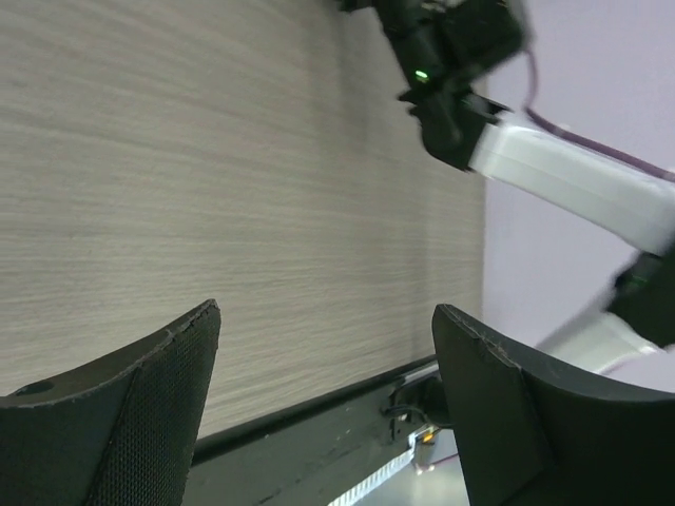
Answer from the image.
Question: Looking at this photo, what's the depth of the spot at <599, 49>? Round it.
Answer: about 0.75 metres

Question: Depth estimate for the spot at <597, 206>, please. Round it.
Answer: about 0.36 metres

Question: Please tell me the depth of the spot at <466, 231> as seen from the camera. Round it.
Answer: about 0.76 metres

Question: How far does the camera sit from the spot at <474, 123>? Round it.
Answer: about 0.39 metres

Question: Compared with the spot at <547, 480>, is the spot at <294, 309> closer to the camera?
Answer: no

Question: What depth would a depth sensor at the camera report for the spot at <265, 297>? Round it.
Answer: about 0.39 metres

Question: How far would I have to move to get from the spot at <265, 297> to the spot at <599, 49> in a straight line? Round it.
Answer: about 0.77 metres

